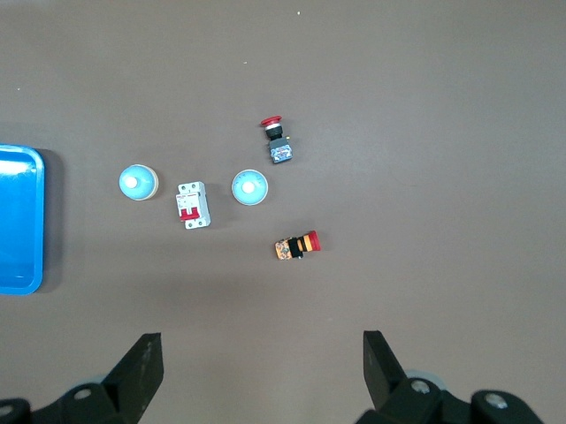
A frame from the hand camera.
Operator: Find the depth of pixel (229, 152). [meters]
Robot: approximately 0.618 m
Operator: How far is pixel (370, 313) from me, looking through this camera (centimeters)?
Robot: approximately 64.4 cm
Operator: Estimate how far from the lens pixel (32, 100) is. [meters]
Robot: approximately 0.606 m
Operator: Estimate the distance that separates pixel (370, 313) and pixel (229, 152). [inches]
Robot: approximately 15.6 in
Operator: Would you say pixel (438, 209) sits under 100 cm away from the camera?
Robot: yes
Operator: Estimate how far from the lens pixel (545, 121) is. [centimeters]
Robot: approximately 62.0 cm
